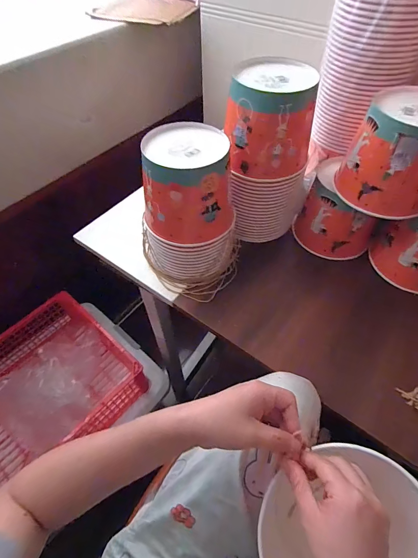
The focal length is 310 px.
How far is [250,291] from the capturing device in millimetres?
597

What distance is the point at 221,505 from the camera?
1.240ft

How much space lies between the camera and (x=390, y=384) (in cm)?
47.3

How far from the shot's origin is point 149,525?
0.43 meters

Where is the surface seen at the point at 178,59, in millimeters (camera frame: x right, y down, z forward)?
(-98, -696, 976)

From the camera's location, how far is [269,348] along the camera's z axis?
20.20 inches

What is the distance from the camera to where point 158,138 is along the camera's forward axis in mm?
473

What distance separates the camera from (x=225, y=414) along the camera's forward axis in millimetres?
293

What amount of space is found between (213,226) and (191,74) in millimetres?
790

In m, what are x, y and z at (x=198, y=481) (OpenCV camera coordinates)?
(-0.013, 0.260, 0.395)

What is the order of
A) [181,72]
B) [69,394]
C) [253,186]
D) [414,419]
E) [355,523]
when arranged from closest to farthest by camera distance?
[355,523], [414,419], [253,186], [69,394], [181,72]

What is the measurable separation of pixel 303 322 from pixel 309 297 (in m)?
0.06

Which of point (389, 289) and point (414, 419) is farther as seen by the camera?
point (389, 289)

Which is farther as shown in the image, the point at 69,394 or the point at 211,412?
the point at 69,394

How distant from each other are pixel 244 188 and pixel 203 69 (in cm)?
63.5

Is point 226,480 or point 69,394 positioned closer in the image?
point 226,480

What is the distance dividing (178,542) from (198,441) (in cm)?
20.5

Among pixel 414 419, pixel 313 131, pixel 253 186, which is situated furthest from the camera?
pixel 313 131

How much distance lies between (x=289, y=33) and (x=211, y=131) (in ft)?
1.93

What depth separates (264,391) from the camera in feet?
0.98

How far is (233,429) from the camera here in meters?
0.29

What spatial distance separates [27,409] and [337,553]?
2.373 feet

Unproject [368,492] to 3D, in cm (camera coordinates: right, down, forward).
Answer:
(13.3, 17.8, 25.6)
